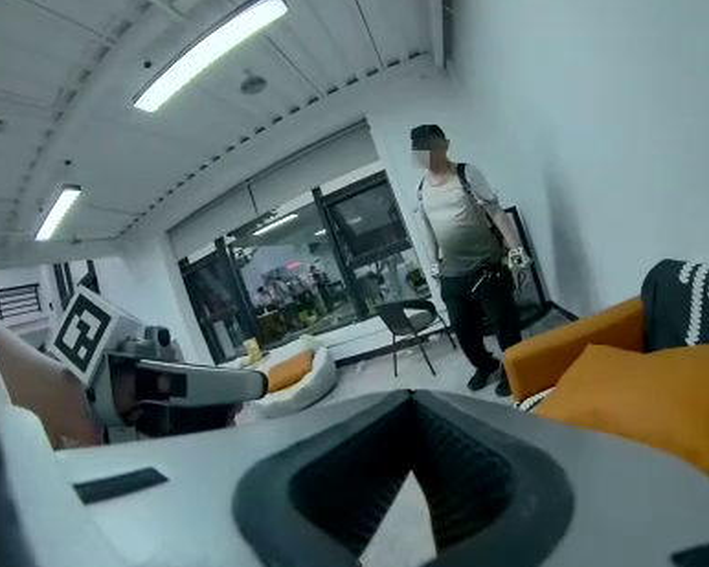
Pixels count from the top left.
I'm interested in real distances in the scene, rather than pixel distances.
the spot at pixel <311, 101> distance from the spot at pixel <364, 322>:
8 ft
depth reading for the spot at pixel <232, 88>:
6 ft
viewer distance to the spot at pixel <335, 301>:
10 ft
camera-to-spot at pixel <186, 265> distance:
12 ft
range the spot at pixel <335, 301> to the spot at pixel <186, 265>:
7 ft
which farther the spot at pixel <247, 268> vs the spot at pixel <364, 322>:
the spot at pixel <247, 268>
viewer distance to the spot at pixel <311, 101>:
8 ft
